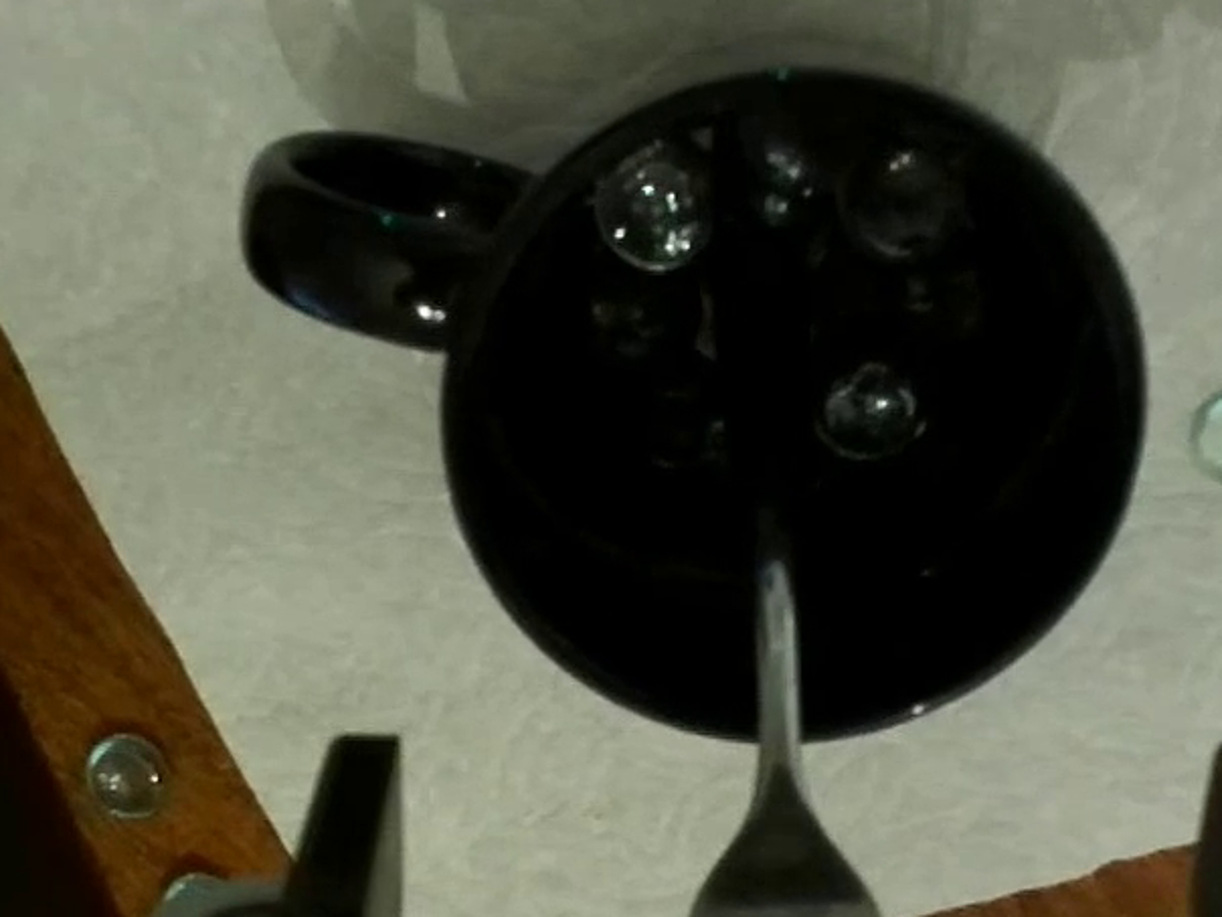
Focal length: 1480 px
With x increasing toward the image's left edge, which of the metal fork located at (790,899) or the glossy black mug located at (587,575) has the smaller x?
the metal fork

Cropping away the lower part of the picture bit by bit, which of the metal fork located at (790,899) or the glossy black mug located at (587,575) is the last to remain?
the glossy black mug

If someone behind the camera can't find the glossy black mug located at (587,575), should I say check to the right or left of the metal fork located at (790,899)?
left

